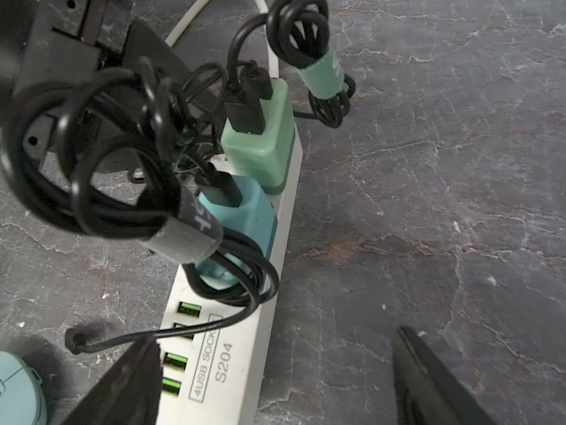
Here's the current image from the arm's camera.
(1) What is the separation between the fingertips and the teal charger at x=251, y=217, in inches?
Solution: 2.1 in
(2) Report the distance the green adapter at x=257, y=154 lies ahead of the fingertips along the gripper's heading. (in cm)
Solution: 7.3 cm
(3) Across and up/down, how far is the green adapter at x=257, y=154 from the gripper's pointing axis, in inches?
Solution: 0.3 in left, 1.0 in up
